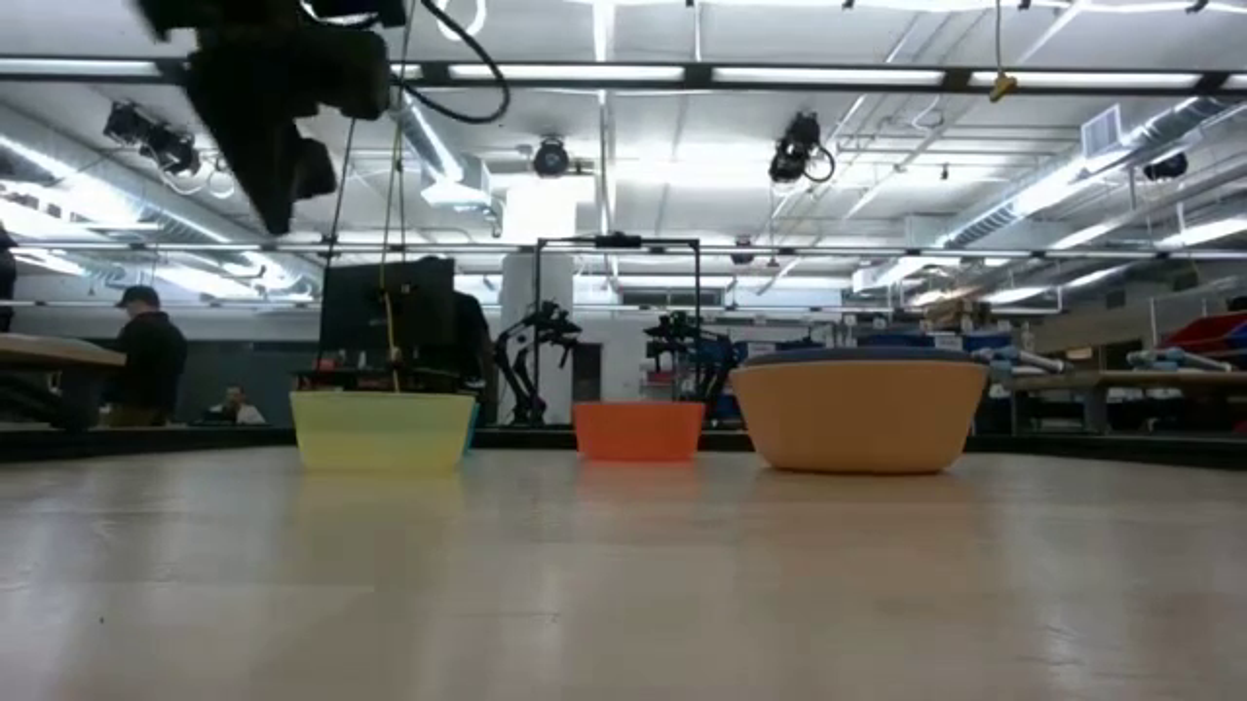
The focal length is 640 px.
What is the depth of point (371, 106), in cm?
43.4
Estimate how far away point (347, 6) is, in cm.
43.5
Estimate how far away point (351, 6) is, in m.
0.436
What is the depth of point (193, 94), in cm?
35.4
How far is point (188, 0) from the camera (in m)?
0.314
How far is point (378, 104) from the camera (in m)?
0.432
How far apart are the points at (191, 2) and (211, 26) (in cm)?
2.1
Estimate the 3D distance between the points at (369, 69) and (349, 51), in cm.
1.6
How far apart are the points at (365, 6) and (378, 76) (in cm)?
7.1
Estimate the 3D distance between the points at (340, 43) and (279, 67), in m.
0.056
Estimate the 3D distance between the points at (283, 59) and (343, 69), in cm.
3.4
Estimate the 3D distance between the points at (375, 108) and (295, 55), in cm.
5.9
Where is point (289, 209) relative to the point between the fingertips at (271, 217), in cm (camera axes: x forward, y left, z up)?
1.9, 0.0, 0.9
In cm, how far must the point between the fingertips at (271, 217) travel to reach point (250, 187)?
2.2
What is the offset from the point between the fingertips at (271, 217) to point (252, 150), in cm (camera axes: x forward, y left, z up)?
-1.6, 0.2, 3.4
